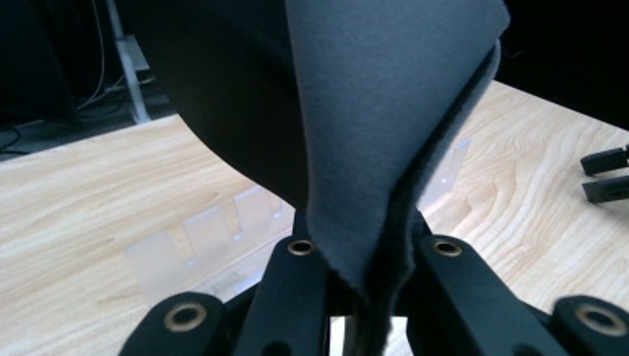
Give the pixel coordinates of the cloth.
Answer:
(381, 124)

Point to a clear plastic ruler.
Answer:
(210,239)

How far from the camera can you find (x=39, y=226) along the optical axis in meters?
0.331

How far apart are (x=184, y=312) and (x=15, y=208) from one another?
0.379m

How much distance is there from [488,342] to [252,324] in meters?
0.035

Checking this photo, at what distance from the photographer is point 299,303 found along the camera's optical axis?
6.1 cm

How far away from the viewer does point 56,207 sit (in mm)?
362

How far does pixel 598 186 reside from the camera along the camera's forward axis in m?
0.411

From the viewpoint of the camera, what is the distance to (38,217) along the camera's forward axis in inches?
13.37

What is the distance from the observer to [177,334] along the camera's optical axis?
55 mm

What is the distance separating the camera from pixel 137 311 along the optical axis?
1.003 feet

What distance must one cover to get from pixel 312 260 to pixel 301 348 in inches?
0.93

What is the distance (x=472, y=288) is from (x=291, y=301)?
32 mm

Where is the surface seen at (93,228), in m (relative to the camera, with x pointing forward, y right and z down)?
(0.363, -0.227, 0.052)

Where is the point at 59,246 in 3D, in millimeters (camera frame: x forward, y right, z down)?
(323, -233, 62)

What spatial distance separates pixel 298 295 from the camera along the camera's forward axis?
2.47 inches
